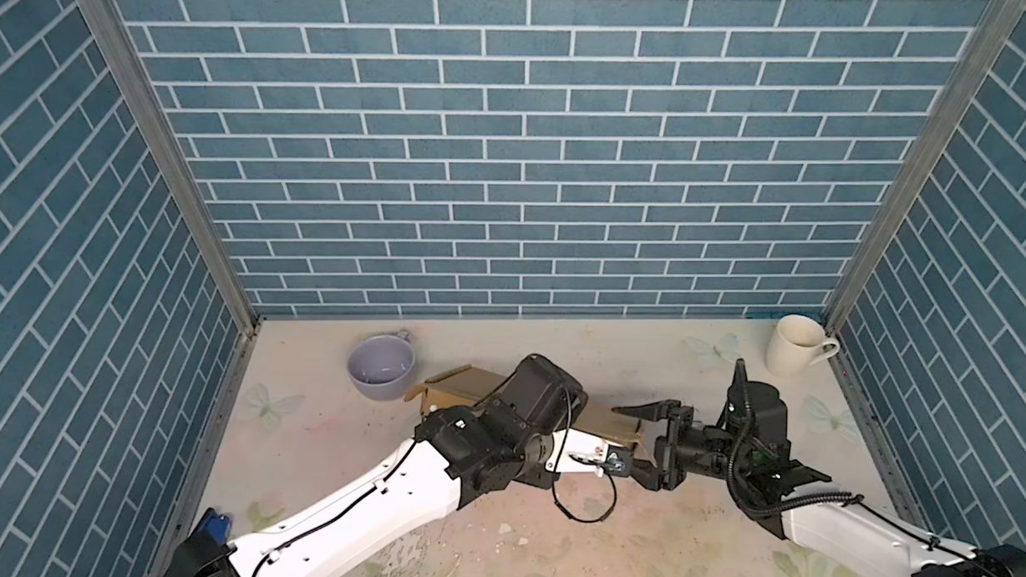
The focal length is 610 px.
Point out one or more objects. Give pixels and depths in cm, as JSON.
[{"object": "white ceramic mug", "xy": [796, 342], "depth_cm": 109.2}]
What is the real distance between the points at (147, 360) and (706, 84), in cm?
94.5
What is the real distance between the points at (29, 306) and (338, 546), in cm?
54.0
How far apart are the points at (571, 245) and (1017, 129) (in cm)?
65.8
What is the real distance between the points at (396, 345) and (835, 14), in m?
0.834
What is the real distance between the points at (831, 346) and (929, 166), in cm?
32.4
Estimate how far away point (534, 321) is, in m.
1.259
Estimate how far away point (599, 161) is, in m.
1.014
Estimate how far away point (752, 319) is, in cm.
127.6
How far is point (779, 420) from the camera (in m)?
0.687
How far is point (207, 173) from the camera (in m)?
1.023
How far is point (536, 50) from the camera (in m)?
0.879
